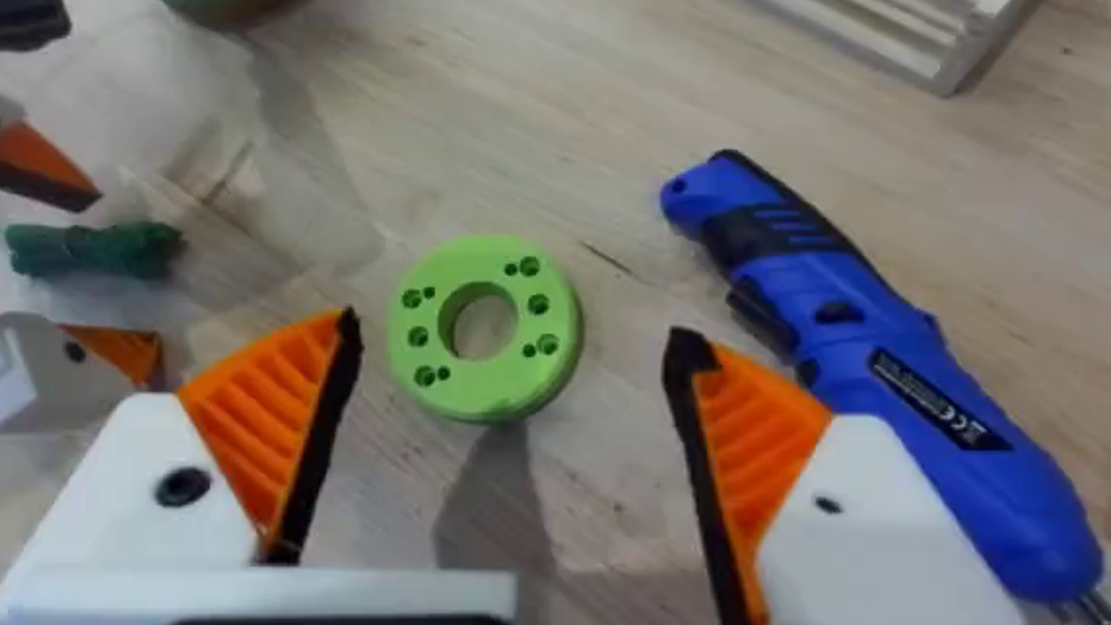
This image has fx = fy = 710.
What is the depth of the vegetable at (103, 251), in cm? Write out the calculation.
Actual span ~ 9.4 cm
Edge pixels: (10, 251), (181, 251)
Span in pixels = 181 - 10 = 171 px
Distance from the camera = focal length * actual span / span in pixels = 710 * 9.4 / 171 = 39.0 cm
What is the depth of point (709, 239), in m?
0.306
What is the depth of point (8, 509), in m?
0.365
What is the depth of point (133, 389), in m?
0.344
